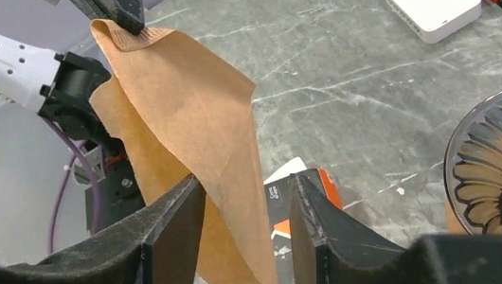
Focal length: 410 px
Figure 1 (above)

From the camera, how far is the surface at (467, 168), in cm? 22.4
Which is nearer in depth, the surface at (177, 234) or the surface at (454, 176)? surface at (177, 234)
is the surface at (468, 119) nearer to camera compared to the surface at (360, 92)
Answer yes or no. yes
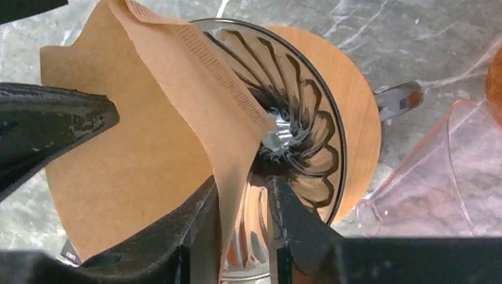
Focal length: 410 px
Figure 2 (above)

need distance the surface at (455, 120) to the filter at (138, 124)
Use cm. 23.2
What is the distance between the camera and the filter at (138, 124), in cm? 16.1
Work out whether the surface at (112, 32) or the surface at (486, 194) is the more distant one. surface at (486, 194)
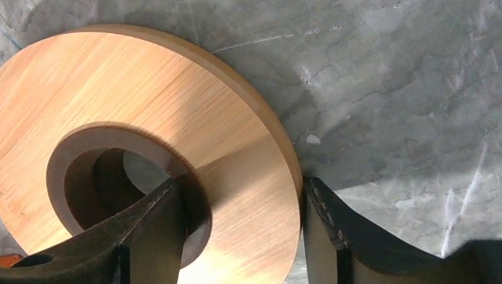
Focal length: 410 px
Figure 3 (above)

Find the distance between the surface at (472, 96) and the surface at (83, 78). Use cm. 11.2
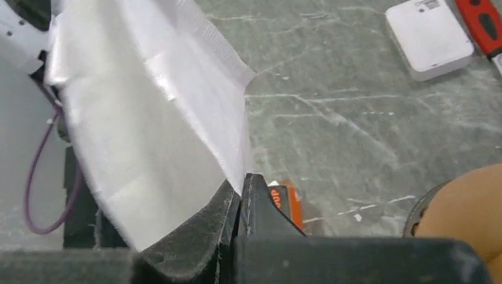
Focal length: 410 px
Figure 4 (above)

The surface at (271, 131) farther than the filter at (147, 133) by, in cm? 37.4
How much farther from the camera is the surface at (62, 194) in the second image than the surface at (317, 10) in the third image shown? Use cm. 5.7
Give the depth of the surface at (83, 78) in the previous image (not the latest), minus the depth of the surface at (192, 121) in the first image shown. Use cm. -2.5
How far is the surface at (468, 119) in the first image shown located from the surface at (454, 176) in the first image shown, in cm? 3.5
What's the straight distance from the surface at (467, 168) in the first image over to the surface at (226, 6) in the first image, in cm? 50.9
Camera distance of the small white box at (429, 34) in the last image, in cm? 47.4
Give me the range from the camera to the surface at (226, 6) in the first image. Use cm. 65.0
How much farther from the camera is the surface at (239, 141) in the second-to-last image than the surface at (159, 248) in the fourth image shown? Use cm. 4.1
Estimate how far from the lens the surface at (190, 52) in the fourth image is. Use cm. 13.6
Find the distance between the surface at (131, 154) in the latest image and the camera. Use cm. 14.0
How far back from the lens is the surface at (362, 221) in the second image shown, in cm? 32.5
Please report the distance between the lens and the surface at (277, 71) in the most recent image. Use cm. 54.9
